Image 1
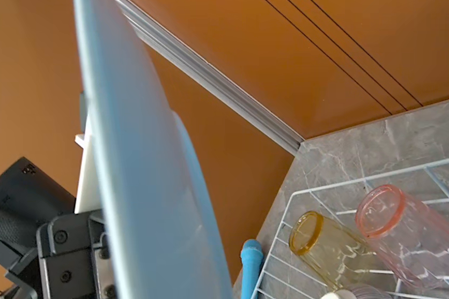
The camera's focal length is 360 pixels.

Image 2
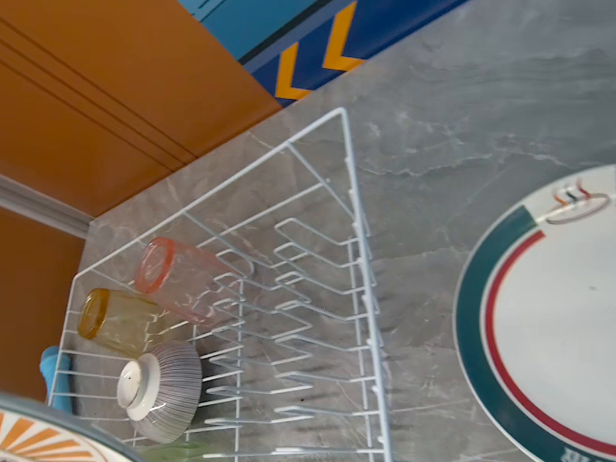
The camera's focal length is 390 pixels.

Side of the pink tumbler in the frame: left.
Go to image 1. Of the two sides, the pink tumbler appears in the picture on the right.
